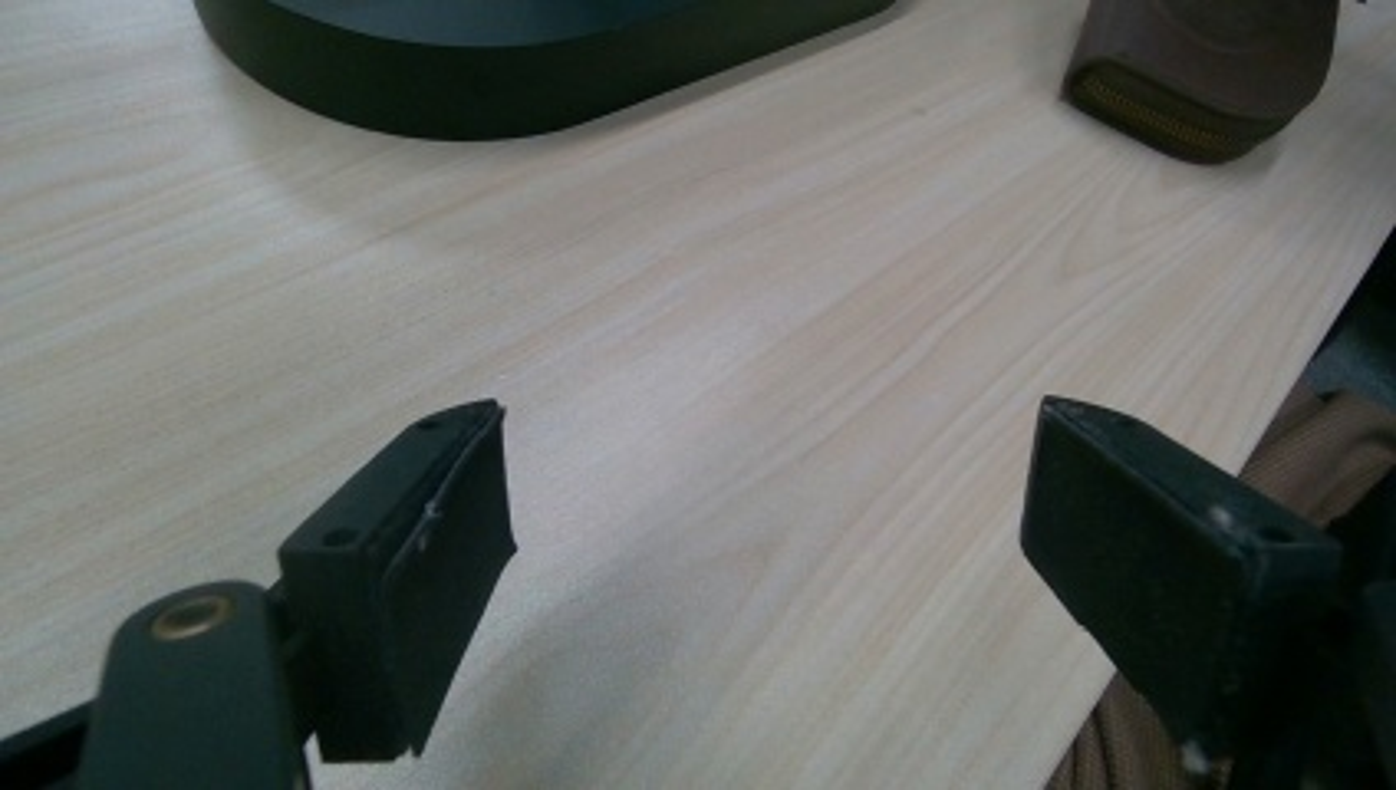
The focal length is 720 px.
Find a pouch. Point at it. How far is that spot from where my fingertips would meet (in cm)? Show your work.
Where the fingertips would meet: pixel (759, 442), depth ~ 11.4 cm
Pouch: pixel (1203, 74), depth ~ 26.1 cm
Ahead = object depth - fingertip depth = 26.1 - 11.4 = 14.7 cm
Right of the fingertips ~ 17.7 cm
Down from the fingertips ~ -12.6 cm
Straight-line distance = sqrt(ahead**2 + right**2 + down**2) = sqrt(14.7**2 + 17.7**2 + (-12.6)**2) = 26.2 cm
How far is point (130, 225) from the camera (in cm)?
16.6
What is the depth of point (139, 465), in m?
0.139
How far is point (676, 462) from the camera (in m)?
0.163
